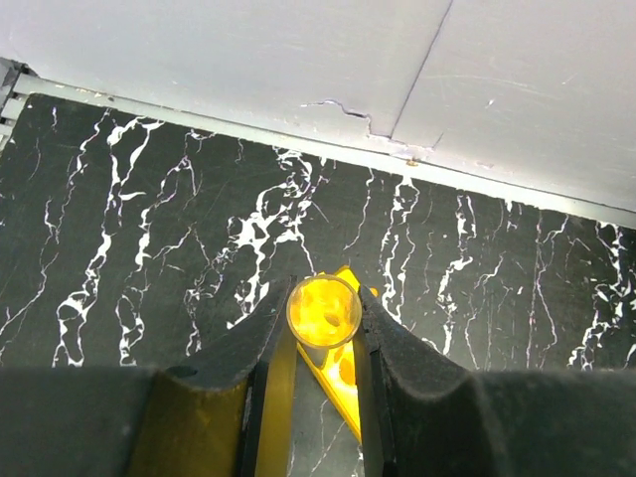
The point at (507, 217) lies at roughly 0.418 m from the camera.
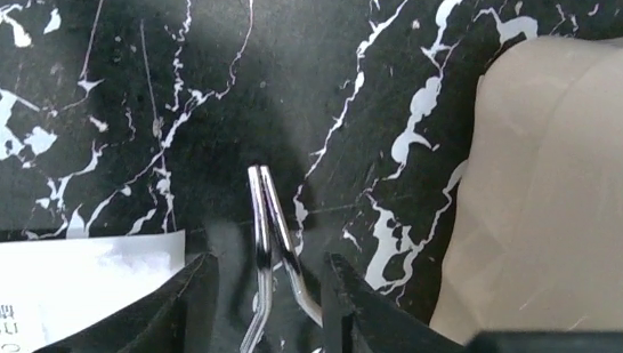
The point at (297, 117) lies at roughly 0.145 m from the camera.
